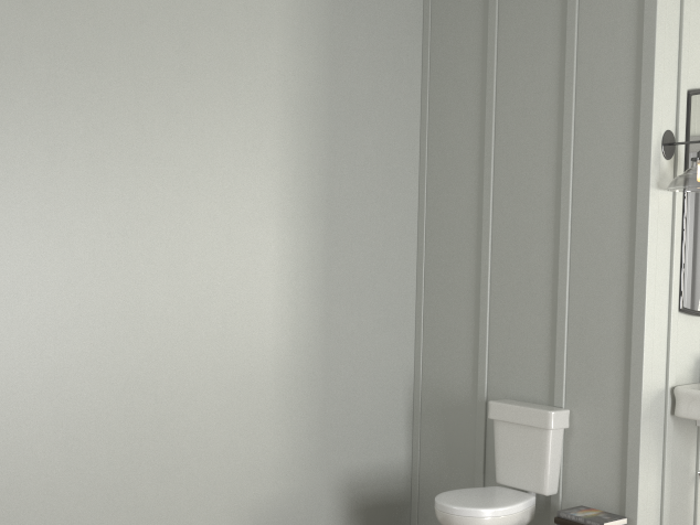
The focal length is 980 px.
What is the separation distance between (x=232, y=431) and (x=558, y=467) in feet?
4.27

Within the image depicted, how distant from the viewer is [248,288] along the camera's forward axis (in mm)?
3930

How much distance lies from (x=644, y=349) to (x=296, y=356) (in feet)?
4.52

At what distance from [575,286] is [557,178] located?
0.44m

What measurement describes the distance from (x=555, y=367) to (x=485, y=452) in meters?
0.54

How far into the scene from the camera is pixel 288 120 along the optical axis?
160 inches

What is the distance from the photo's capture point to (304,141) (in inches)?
162

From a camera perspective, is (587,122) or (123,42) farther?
(587,122)

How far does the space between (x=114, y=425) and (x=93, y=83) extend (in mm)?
1245

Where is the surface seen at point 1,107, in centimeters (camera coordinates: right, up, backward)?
(-117, 52, -324)

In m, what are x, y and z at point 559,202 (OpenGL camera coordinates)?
(0.83, 0.24, -3.98)

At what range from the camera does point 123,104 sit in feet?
11.6

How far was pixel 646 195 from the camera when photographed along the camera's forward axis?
3.68 meters

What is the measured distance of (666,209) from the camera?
376cm

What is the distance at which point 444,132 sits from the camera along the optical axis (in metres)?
4.45

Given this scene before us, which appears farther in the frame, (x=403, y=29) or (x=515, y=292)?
(x=403, y=29)

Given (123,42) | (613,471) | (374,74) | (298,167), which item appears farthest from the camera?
(374,74)

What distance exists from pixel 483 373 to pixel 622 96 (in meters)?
1.28

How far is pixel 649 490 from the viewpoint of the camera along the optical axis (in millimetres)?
3743

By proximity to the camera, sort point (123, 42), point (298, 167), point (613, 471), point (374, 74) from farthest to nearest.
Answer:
point (374, 74), point (298, 167), point (613, 471), point (123, 42)

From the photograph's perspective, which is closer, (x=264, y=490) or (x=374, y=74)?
(x=264, y=490)

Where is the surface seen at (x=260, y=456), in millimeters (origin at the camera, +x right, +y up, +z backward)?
(-371, -799, -3978)

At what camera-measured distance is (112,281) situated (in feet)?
11.5
